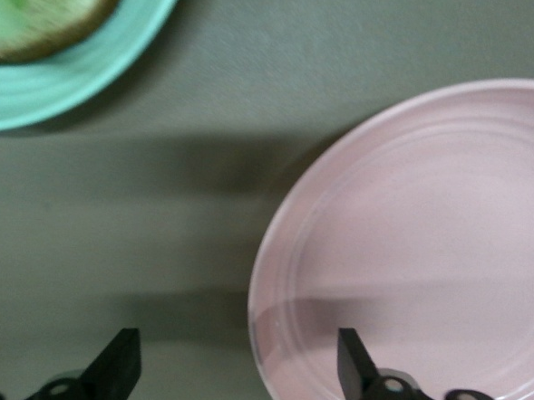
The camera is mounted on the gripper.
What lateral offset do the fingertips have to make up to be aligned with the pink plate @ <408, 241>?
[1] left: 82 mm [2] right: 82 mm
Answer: 2
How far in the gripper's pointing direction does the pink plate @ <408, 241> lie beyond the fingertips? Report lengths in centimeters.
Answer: 1.0 cm
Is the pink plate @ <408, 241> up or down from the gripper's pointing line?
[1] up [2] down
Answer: 1
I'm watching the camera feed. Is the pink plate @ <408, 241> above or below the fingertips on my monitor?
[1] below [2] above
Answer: 2
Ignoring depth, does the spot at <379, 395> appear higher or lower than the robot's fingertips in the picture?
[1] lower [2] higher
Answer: 1
